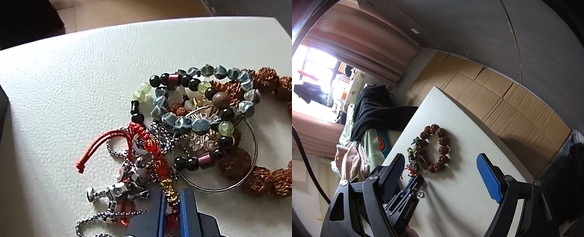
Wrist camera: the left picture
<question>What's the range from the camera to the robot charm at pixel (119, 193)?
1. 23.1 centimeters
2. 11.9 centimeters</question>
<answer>2. 11.9 centimeters</answer>
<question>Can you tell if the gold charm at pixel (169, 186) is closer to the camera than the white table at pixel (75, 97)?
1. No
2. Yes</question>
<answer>2. Yes</answer>
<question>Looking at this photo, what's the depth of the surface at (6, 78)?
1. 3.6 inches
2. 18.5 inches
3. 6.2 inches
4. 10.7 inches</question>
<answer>3. 6.2 inches</answer>
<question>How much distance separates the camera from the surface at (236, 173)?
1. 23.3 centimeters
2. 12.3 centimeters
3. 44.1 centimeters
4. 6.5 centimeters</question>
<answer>2. 12.3 centimeters</answer>
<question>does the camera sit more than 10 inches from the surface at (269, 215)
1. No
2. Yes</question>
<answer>1. No</answer>
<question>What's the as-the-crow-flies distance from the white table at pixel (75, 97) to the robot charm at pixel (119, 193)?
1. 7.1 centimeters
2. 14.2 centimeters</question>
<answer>1. 7.1 centimeters</answer>
